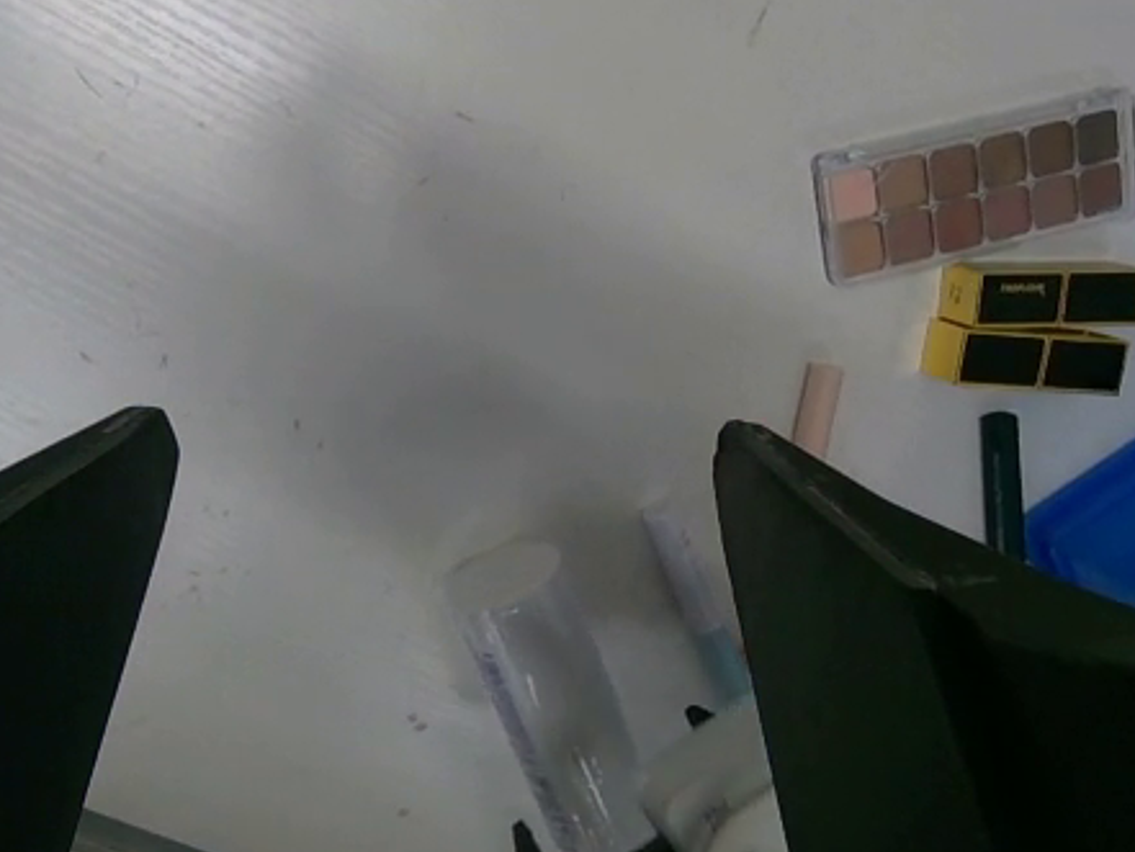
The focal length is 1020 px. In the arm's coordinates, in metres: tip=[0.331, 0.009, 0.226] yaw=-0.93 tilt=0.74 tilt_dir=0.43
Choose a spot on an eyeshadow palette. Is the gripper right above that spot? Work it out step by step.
Eyeshadow palette: at (917, 199)
Where the gripper would land: (349, 272)
Error right in the image ≈ 0.214 m
Error up in the image ≈ 0.026 m
Image right, in the arm's axes = (cos(yaw), sin(yaw)) = (cos(-0.93), sin(-0.93)) = (0.598, -0.802)
Image up, in the arm's axes = (-sin(yaw), cos(yaw)) = (0.802, 0.598)
Move = error right × image right + error up × image up = 0.214 × (0.598, -0.802) + 0.026 × (0.802, 0.598) = (0.149, -0.156) m
Target = tip + move = (0.331, 0.009) + (0.149, -0.156) = (0.480, -0.147) m
Distance to move = √(0.149² + (-0.156)²) = 0.216 m
Lined up (within 0.02 m)? 0.216 ≥ 0.02, so no
